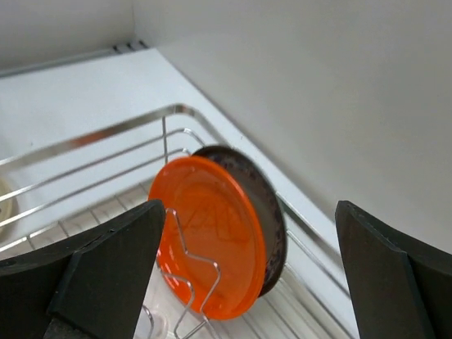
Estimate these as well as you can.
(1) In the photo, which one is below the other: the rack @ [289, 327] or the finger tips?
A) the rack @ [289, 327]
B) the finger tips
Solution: A)
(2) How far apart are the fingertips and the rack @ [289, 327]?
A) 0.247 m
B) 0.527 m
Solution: A)
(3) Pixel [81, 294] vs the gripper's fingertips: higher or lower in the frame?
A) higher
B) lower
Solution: B)
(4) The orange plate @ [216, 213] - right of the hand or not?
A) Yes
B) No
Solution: B)
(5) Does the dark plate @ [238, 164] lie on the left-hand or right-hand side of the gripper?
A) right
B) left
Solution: B)
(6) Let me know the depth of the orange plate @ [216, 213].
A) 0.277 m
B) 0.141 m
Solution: A)
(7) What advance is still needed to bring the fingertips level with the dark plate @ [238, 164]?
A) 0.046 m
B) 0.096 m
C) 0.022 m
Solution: B)
